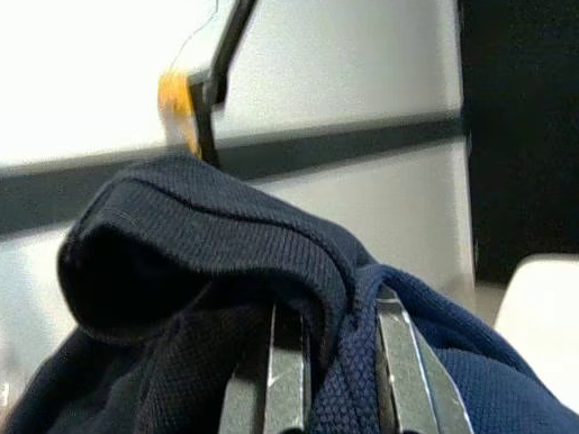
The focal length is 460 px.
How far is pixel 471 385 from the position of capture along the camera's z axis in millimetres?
82

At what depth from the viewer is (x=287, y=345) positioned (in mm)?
76

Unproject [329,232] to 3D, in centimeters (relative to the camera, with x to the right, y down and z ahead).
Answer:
(0.8, 0.3, 9.2)

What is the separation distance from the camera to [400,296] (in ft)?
0.319

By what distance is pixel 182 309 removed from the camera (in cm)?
9.1

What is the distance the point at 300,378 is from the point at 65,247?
2.14 inches

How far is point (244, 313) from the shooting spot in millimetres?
86

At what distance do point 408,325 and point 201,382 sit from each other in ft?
0.127

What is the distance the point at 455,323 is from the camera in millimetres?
101

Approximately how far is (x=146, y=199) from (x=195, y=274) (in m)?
0.019

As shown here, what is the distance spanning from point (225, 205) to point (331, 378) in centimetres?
3.6

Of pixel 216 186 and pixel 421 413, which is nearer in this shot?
pixel 421 413

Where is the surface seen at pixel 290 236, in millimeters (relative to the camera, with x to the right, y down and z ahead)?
(0, 4, 83)

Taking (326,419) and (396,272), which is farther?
(396,272)

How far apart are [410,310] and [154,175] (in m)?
0.060

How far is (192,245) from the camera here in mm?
82

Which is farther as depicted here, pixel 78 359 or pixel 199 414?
pixel 78 359

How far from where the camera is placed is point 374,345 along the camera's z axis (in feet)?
0.254

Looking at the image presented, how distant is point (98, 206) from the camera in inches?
3.57

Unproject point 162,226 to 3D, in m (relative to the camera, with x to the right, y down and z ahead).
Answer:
(-0.023, 0.002, 0.084)
